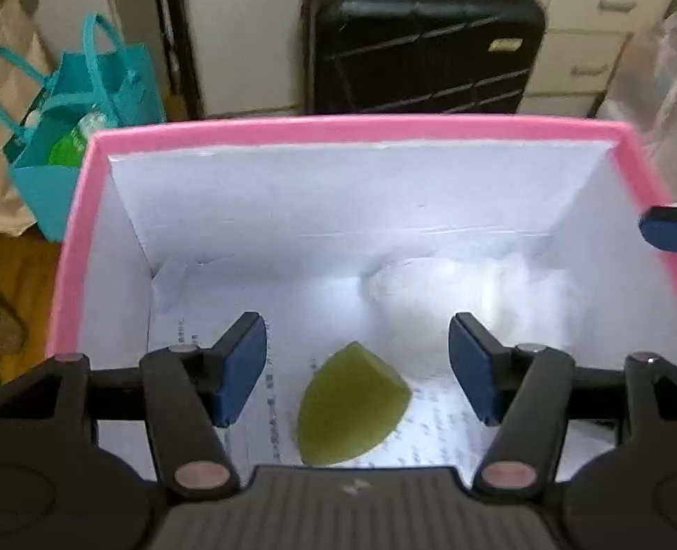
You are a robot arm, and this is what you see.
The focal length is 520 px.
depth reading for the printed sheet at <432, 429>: 22.9 centimetres
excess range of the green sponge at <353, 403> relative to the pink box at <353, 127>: 4.1 centimetres
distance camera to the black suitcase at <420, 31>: 65.3 centimetres
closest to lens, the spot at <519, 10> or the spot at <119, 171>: the spot at <119, 171>
